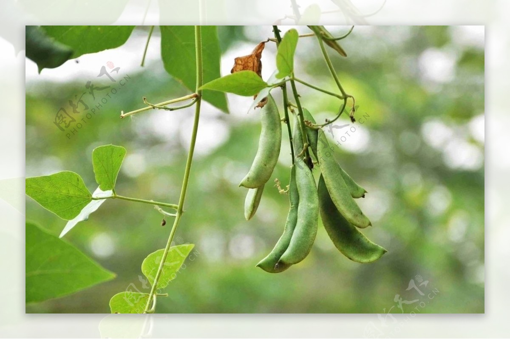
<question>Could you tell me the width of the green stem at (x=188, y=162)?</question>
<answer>3 mm.</answer>
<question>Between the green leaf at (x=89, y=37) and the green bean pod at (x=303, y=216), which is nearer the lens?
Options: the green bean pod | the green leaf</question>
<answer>the green bean pod</answer>
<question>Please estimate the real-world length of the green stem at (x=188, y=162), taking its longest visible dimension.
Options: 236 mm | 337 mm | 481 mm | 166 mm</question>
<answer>236 mm</answer>
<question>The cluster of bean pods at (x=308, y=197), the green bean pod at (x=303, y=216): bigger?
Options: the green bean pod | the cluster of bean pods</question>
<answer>the cluster of bean pods</answer>
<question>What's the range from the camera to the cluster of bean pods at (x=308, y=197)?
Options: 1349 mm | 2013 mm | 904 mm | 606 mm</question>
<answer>606 mm</answer>
